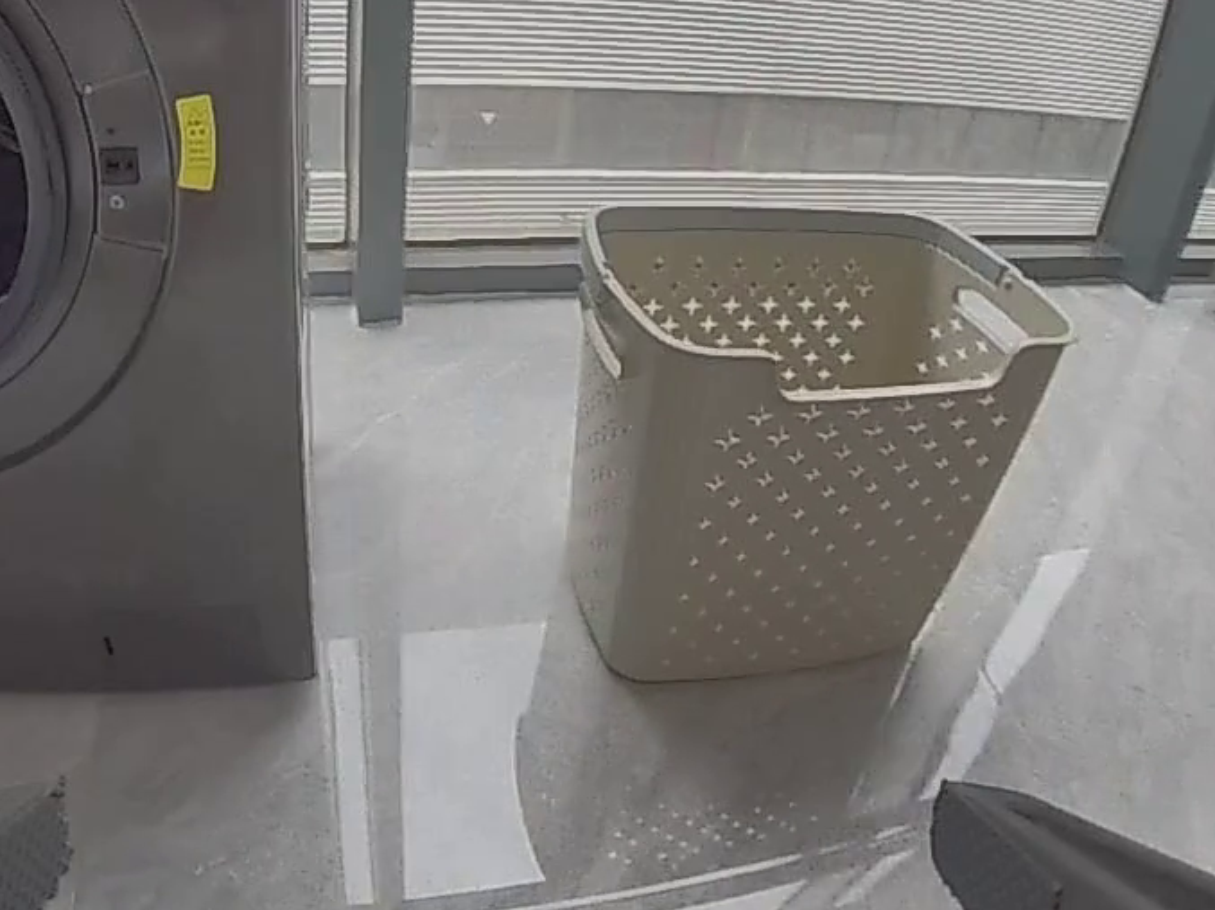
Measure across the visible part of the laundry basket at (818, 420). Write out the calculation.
True size ≈ 41.8 cm
Edges: (811, 667), (825, 213)
Apparent size = √((825 − 811)² + (667 − 213)²) = 454 px
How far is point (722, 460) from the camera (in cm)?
64.8
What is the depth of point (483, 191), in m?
1.389
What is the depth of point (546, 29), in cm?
126.2
